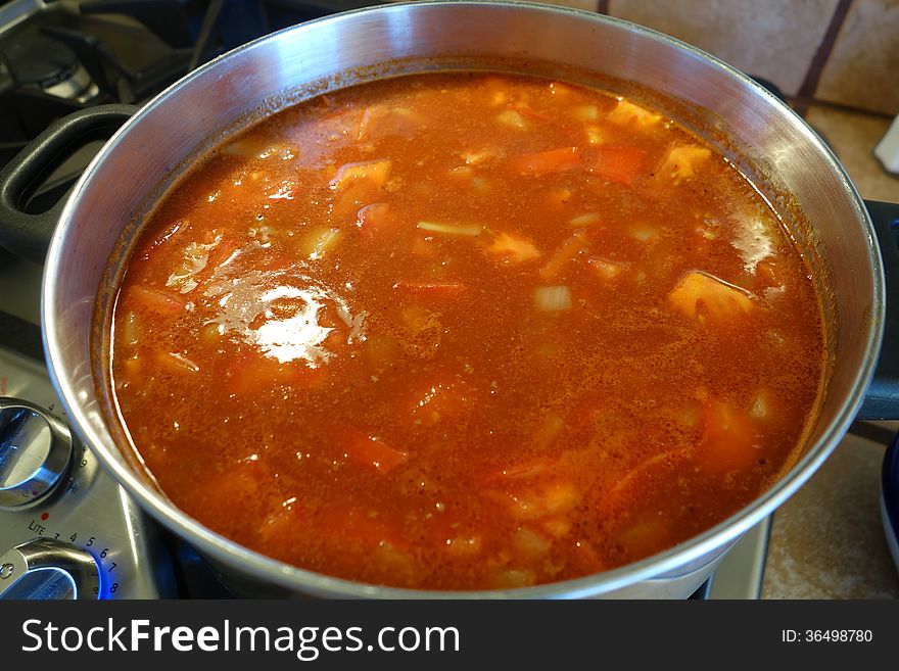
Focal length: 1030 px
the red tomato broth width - 25.6 cm
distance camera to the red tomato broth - 37.3 cm
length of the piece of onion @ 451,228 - 2.7 cm
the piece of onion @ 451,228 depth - 40.7 cm
